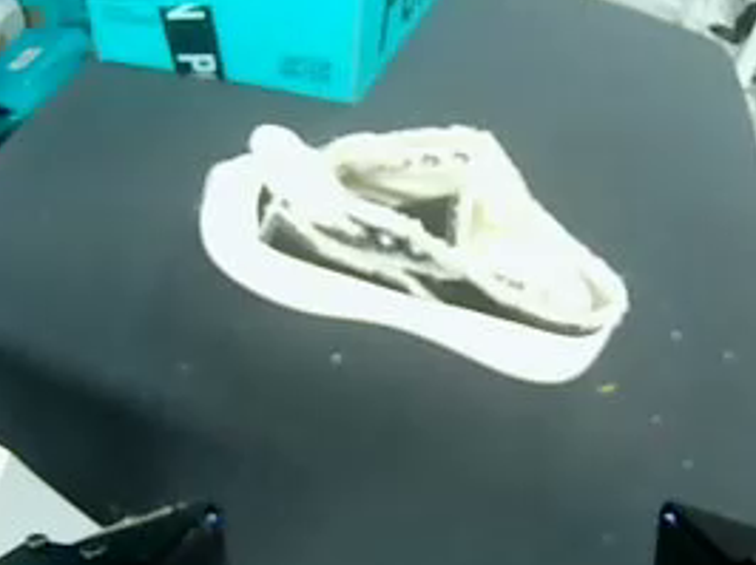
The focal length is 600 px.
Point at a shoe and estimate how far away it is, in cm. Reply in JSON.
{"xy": [410, 231], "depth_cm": 28.4}
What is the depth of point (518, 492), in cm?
31.2
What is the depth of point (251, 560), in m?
0.270
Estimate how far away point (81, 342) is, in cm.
32.5
